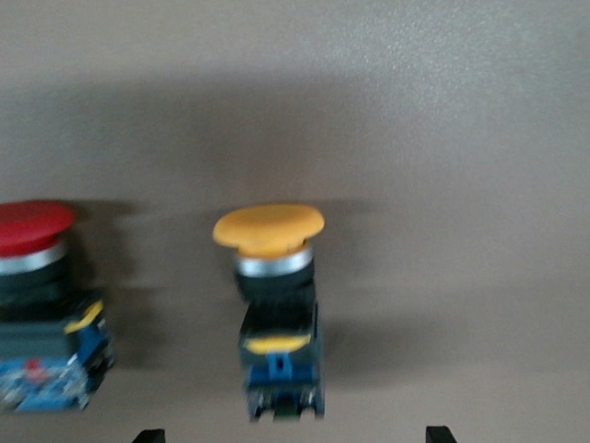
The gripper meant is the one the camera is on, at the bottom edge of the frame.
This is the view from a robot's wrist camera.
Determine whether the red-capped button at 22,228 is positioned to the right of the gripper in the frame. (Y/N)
N

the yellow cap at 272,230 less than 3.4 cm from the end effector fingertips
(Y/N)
N

